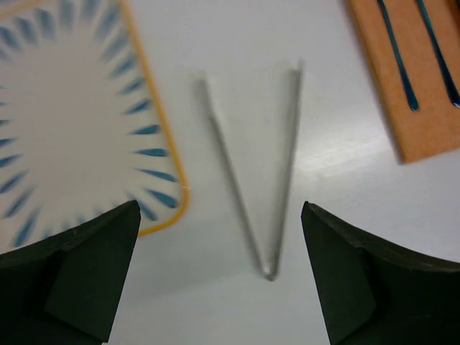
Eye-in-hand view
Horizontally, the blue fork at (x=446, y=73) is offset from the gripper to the right.
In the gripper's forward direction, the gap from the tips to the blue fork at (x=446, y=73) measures 0.23 meters.
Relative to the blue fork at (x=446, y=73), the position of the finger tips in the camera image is lower.
